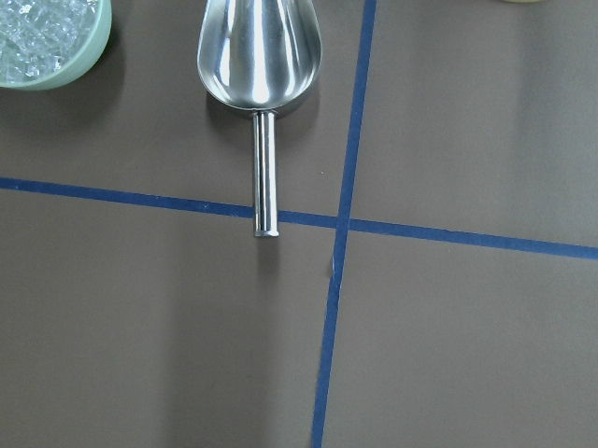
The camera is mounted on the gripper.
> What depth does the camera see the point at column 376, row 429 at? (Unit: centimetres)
36.0
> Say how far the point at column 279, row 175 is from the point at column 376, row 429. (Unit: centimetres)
22.8
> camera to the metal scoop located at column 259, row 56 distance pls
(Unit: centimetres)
34.9
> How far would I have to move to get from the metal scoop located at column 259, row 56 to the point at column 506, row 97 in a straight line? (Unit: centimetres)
20.9
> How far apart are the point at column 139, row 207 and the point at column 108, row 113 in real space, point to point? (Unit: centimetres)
8.7
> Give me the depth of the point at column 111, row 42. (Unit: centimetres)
37.8
